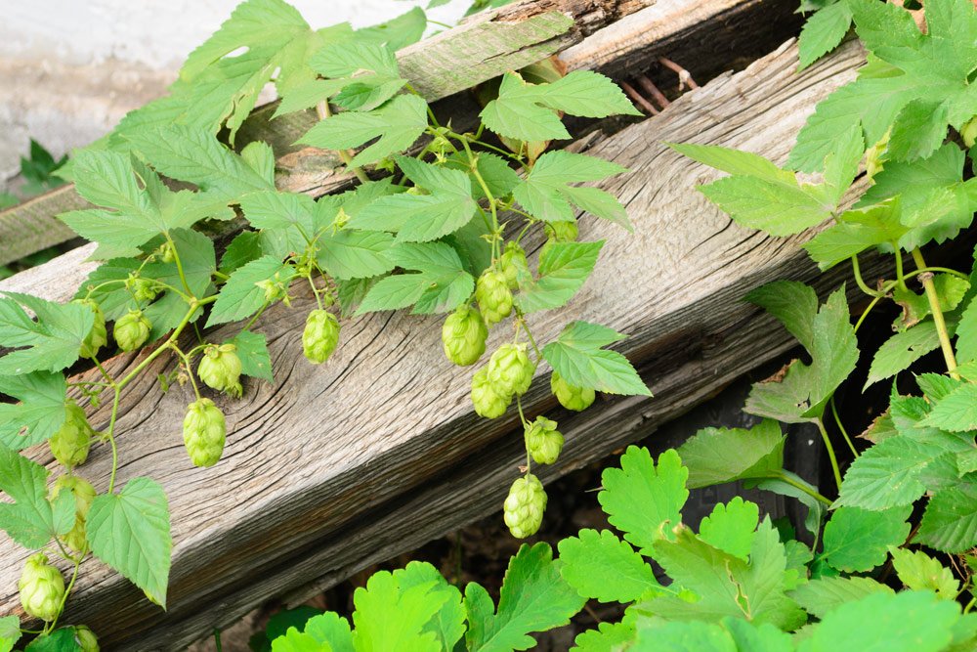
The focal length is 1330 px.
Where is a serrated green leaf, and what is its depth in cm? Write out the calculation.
Position in the image: (549, 100)
Edge pixels: (481, 115), (623, 94)
Apparent span = sqrt((623 - 481)^2 + (115 - 94)^2) = 144 px
Real span: about 6.5 cm
Depth = focal length * real span / apparent span = 1330 * 6.5 / 144 = 60.0 cm
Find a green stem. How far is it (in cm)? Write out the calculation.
Position in the image: (937, 315)
Edge pixels: (916, 247), (956, 379)
Apparent span = sqrt((956 - 916)^2 + (379 - 247)^2) = 138 px
Real span: about 6.1 cm
Depth = focal length * real span / apparent span = 1330 * 6.1 / 138 = 58.8 cm
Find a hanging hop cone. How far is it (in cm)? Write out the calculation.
Position in the image: (79, 507)
Edge pixels: (72, 475), (79, 551)
Apparent span = sqrt((79 - 72)^2 + (551 - 475)^2) = 76 px
Real span: about 3.3 cm
Depth = focal length * real span / apparent span = 1330 * 3.3 / 76 = 57.8 cm
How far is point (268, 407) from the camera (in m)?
0.612
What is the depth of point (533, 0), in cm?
70.6
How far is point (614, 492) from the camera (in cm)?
57.5
